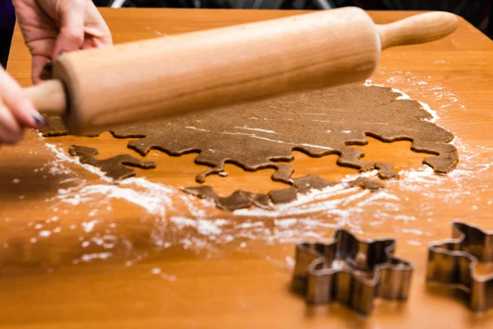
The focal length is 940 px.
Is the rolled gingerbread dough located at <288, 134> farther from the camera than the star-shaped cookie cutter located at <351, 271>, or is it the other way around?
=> the rolled gingerbread dough
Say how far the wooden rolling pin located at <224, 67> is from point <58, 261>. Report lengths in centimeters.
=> about 20.9 cm
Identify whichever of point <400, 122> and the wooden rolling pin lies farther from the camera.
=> point <400, 122>
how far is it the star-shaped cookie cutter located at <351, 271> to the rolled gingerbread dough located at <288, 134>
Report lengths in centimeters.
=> about 27.7 cm
